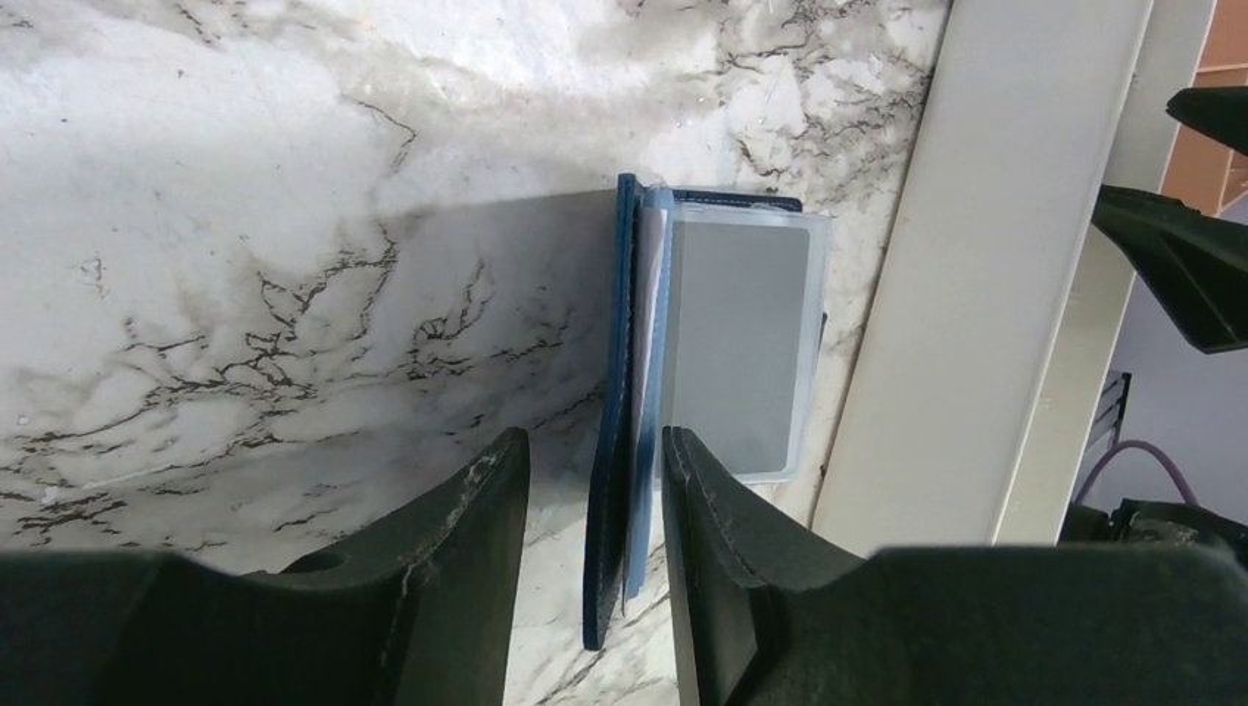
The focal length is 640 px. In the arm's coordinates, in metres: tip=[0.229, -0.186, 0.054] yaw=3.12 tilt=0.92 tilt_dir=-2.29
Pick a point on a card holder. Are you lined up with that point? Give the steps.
Card holder: pixel (607, 530)
Spot straight below the gripper: (599, 440)
Error right in the image ≈ -0.009 m
Error up in the image ≈ -0.014 m
Image right, in the arm's axes = (cos(yaw), sin(yaw)) = (cos(3.12), sin(3.12)) = (-1.000, 0.022)
Image up, in the arm's axes = (-sin(yaw), cos(yaw)) = (-0.022, -1.000)
Move = error right · image right + error up · image up = -0.009 · (-1.000, 0.022) + (-0.014) · (-0.022, -1.000) = (0.009, 0.014) m
New position = tip + move = (0.229, -0.186) + (0.009, 0.014) = (0.238, -0.172) m
Length of the move = √(0.009² + 0.014²) = 0.017 m
Lined up (within 0.02 m)? 0.017 < 0.02, so yes
